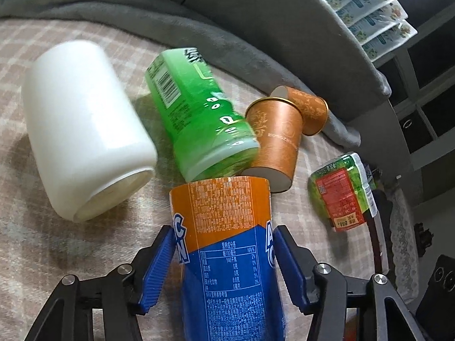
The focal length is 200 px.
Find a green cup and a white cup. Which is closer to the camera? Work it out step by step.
Green cup: at (198, 115), depth: about 13.6 cm
White cup: at (86, 128), depth: about 7.1 cm
Comparison: 7.1 < 13.6
Answer: white cup
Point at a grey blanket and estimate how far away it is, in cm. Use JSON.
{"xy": [162, 19], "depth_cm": 19.6}
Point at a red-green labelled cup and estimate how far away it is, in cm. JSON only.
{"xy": [341, 195], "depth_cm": 23.3}
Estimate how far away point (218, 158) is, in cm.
12.9
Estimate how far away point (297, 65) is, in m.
0.316
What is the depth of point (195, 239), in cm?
9.4
